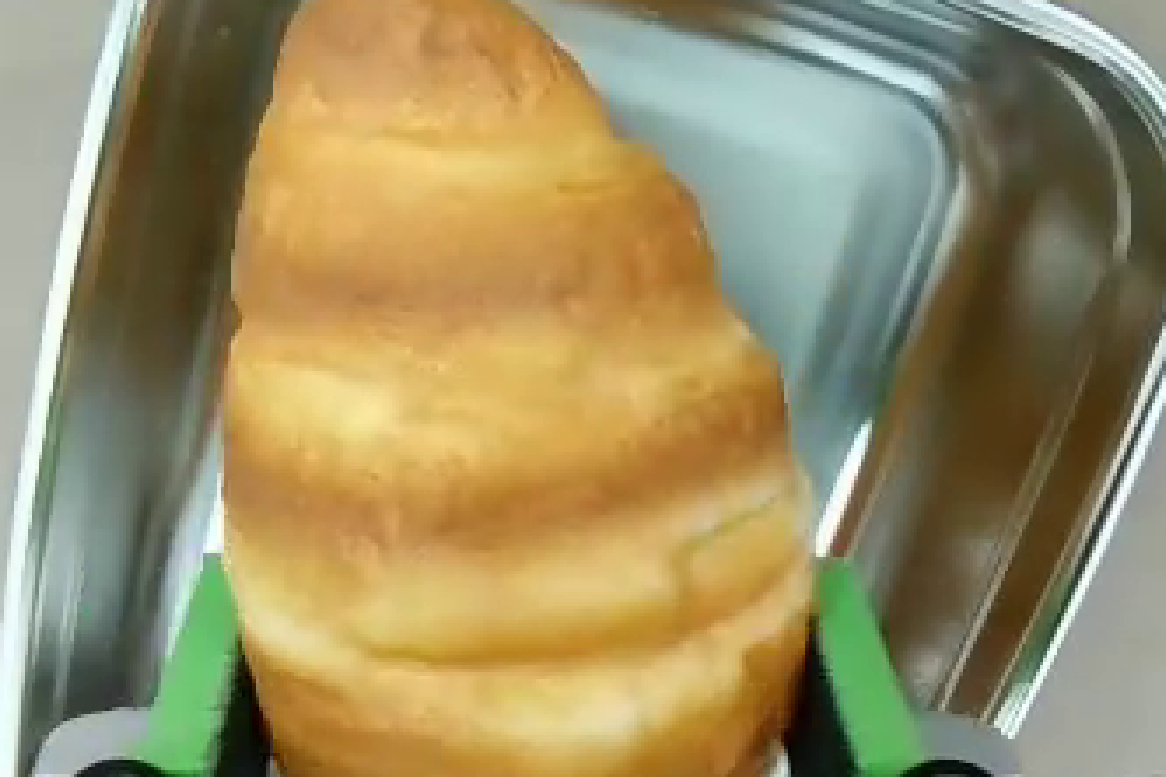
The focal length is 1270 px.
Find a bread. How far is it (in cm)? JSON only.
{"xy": [519, 519], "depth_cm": 10.9}
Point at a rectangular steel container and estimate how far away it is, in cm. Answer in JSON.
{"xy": [954, 197], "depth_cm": 18.5}
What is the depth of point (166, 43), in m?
0.138
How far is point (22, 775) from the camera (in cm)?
15.3
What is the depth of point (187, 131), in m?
0.152
